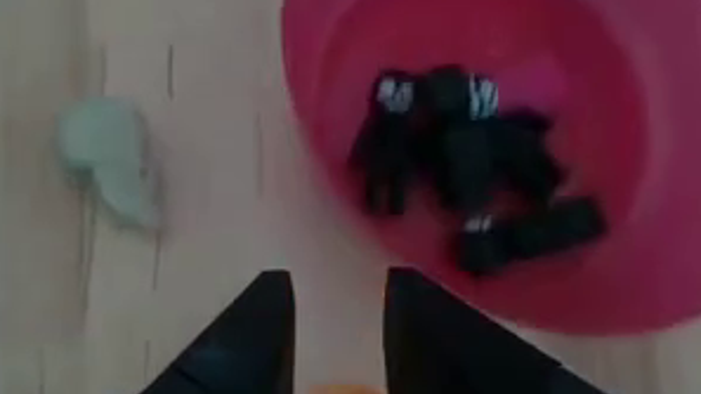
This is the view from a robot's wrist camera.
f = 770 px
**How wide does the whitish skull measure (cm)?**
1.8

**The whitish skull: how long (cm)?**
2.9

